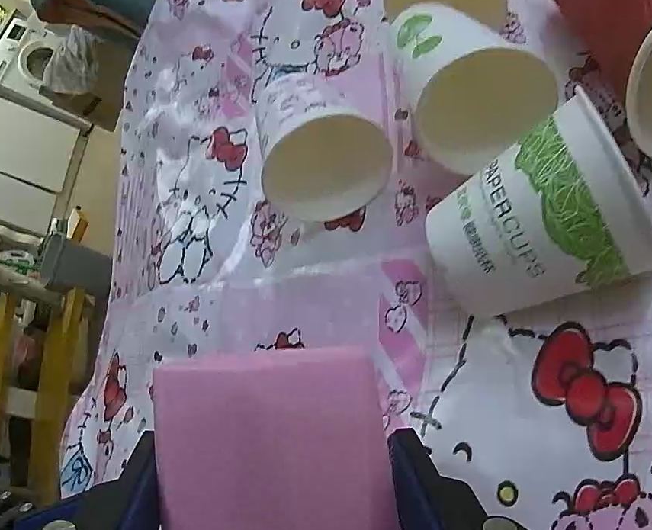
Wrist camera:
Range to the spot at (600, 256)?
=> 13.6 centimetres
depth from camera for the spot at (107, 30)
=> 49.8 centimetres
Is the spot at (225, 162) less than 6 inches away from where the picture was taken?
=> No
